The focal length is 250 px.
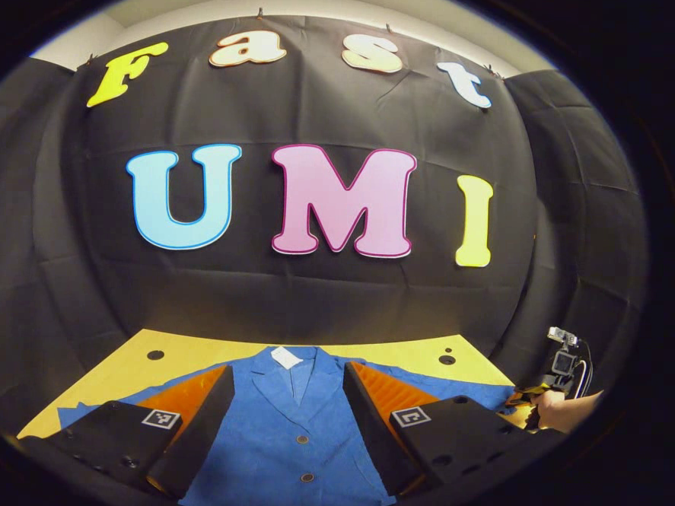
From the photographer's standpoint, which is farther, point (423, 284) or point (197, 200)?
point (423, 284)

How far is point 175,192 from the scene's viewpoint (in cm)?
50.3

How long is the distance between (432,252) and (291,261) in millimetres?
388

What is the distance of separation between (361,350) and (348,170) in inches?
21.97

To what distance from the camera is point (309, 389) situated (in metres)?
0.44

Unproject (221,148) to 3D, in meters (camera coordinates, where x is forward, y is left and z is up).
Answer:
(0.496, 0.266, 0.298)

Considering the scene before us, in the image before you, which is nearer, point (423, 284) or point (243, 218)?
point (243, 218)

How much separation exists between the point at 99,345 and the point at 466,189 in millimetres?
1403

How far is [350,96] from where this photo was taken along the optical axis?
0.51 m

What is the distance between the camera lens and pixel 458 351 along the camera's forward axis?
65.0 centimetres

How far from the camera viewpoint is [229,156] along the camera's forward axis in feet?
1.66

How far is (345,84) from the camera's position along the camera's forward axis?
1.646ft

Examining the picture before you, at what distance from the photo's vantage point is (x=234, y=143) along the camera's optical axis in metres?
0.50

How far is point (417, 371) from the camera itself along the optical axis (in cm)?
55.2

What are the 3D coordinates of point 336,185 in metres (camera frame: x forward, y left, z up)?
(0.568, -0.003, 0.185)

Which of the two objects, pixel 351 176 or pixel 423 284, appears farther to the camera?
pixel 423 284

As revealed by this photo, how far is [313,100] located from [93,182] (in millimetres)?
703

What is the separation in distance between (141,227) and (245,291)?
0.36 m

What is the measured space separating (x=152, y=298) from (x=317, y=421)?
61.2 cm

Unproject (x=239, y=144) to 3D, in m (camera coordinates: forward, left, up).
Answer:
(0.504, 0.223, 0.308)

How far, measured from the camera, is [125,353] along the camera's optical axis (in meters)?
0.44
